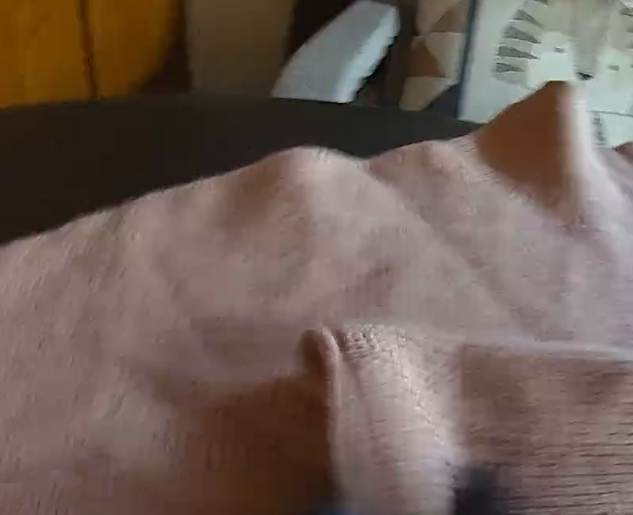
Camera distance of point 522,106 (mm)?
241 mm from the camera.
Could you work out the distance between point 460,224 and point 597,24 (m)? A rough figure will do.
Somewhere around 0.56 m.
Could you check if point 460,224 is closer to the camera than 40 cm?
yes
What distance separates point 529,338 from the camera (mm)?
I'd estimate 146 mm.
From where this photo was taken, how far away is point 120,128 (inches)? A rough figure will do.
It's roughly 12 in from the lens.
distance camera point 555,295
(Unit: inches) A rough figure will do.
6 in or so.
